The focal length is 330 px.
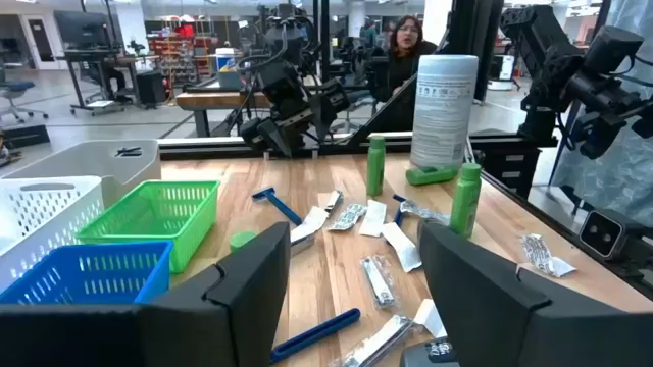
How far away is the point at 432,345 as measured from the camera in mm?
254

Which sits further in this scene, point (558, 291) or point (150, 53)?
point (150, 53)

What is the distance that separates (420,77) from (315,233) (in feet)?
1.291

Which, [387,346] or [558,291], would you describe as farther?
[387,346]

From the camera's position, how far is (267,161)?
2.368ft

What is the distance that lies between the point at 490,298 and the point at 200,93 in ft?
5.745

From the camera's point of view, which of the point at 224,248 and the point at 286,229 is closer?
the point at 286,229

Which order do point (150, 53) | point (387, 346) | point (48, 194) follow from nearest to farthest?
point (387, 346), point (48, 194), point (150, 53)

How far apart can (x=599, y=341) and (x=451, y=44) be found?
739 mm

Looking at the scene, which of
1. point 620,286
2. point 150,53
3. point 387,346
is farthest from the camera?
point 150,53

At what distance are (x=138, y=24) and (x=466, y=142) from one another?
15.600 feet

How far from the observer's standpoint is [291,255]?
400mm

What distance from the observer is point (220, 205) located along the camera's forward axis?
530 mm

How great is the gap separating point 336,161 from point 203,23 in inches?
169.55

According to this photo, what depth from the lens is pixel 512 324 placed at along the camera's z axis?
63 mm

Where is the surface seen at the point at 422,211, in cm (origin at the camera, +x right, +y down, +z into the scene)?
(13.7, 3.6, 48.2)

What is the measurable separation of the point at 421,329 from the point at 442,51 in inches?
23.24

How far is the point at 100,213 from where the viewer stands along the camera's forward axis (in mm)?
398

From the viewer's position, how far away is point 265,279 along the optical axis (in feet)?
0.251

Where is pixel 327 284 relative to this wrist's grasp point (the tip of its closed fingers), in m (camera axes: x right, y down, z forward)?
(-0.012, 0.085, 0.243)

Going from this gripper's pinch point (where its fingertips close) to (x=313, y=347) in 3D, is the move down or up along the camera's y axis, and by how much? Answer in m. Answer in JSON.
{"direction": "down", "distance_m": 0.117}

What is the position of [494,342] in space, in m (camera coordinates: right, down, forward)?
(0.035, 0.033, 0.069)

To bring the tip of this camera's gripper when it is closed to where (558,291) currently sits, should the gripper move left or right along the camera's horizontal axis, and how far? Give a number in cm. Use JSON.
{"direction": "right", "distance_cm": 3.5}

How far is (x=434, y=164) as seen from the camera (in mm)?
675

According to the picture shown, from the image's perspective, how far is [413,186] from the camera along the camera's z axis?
23.02 inches

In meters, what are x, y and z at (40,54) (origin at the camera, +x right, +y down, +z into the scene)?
(-3.807, -1.749, 4.330)

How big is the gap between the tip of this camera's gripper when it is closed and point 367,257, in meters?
0.288
